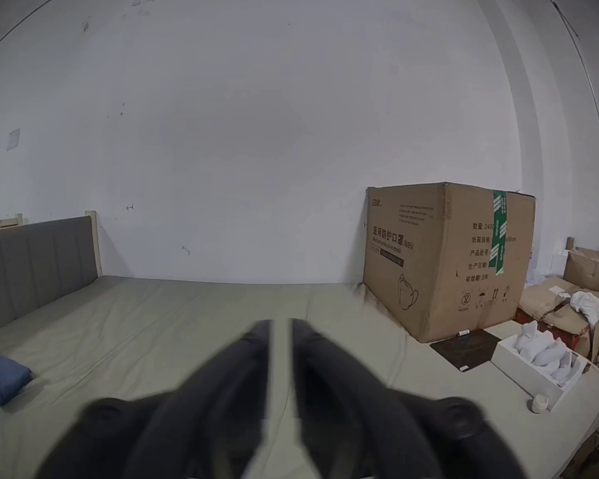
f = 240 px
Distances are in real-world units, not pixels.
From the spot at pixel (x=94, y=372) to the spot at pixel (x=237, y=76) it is 136.0cm.
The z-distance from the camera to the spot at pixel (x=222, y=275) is 116.3cm.
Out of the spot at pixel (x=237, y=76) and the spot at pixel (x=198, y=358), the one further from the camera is the spot at pixel (x=237, y=76).
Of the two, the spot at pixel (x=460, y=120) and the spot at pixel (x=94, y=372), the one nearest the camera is the spot at pixel (x=94, y=372).
